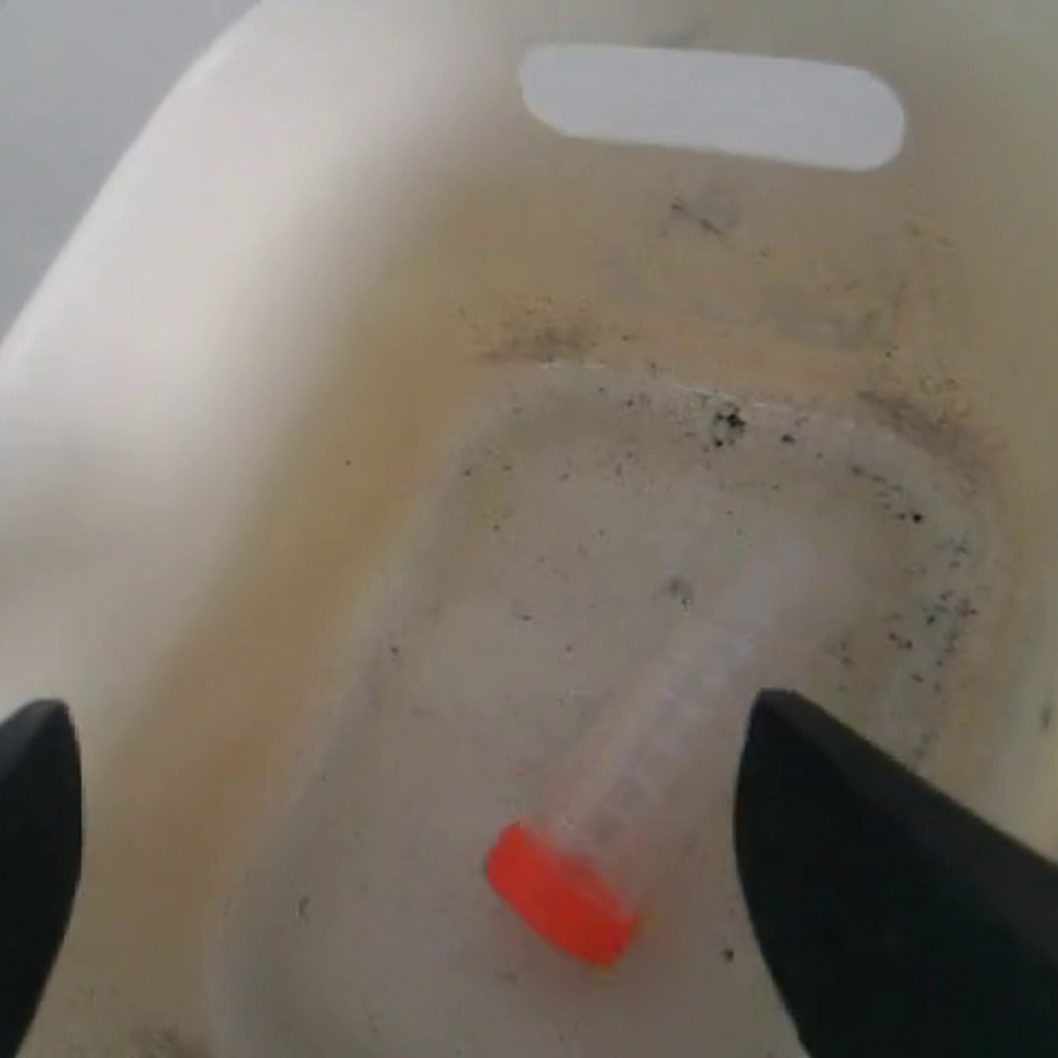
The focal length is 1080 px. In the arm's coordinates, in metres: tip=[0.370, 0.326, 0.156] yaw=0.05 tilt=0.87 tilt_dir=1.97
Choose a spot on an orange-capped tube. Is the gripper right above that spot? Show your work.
Orange-capped tube: pixel (638, 772)
Where the gripper would land: (648, 895)
Error right in the picture ≈ 0.000 m
Error up in the picture ≈ 0.028 m
Picture right, in the arm's axes = (cos(yaw), sin(yaw)) = (cos(0.05), sin(0.05)) = (0.999, 0.050)
Picture up, in the arm's axes = (-sin(yaw), cos(yaw)) = (-0.050, 0.999)
Move = error right × picture right + error up × picture up = 0.000 × (0.999, 0.050) + 0.028 × (-0.050, 0.999) = (-0.001, 0.028) m
Goal = tip + move = (0.370, 0.326) + (-0.001, 0.028) = (0.369, 0.354) m
Length of the move = √((-0.001)² + 0.028²) = 0.028 m
Lined up (within 0.02 m)? 0.028 ≥ 0.02, so no
